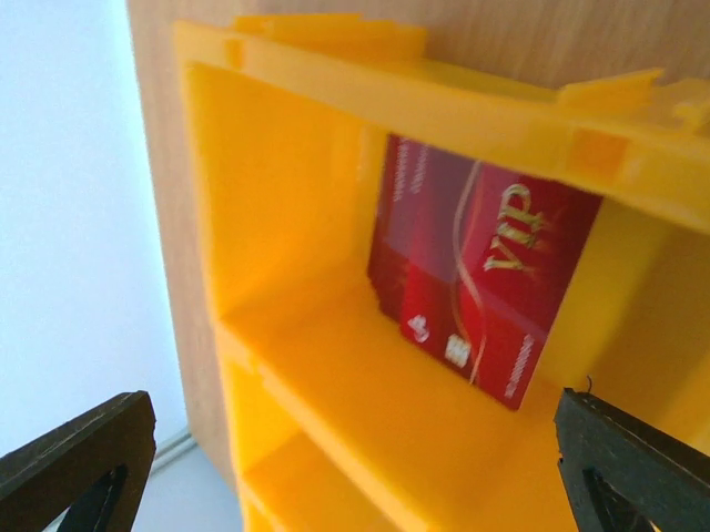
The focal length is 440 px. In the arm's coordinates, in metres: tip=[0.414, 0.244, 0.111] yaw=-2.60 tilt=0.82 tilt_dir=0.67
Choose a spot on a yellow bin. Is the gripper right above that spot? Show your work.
Yellow bin: at (356, 435)
Where the gripper would land: (511, 296)
Error right in the picture ≈ -0.020 m
Error up in the picture ≈ -0.043 m
Picture right, in the arm's axes = (cos(yaw), sin(yaw)) = (cos(-2.60), sin(-2.60)) = (-0.857, -0.516)
Picture up, in the arm's axes = (-sin(yaw), cos(yaw)) = (0.516, -0.857)
Move = error right × picture right + error up × picture up = -0.020 × (-0.857, -0.516) + (-0.043) × (0.516, -0.857) = (-0.005, 0.047) m
Target = tip + move = (0.414, 0.244) + (-0.005, 0.047) = (0.409, 0.291) m
Distance to move = √((-0.005)² + 0.047²) = 0.047 m
Lined up (within 0.02 m)? 0.047 ≥ 0.02, so no
